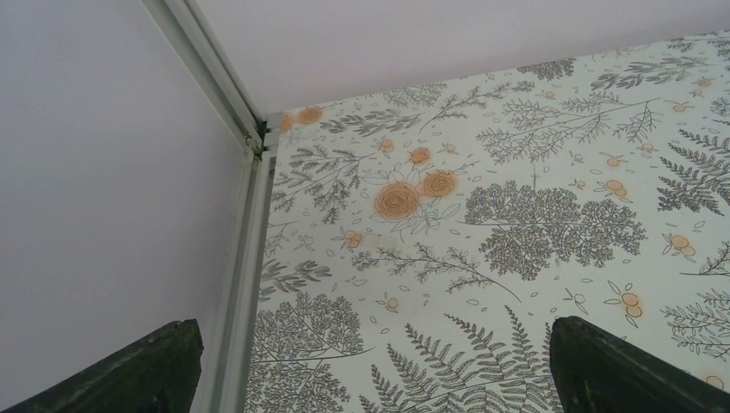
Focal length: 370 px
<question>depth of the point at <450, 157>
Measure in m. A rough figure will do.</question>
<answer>around 0.35 m</answer>
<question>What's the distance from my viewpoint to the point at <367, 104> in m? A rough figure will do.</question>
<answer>around 0.41 m</answer>
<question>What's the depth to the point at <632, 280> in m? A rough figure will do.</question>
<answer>around 0.26 m</answer>
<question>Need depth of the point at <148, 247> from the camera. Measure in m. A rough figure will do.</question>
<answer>around 0.29 m</answer>
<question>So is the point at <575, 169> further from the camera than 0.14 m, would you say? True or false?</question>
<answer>true</answer>
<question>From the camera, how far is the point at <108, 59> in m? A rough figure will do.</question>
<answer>around 0.27 m</answer>
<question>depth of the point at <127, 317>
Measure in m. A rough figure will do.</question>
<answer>around 0.26 m</answer>
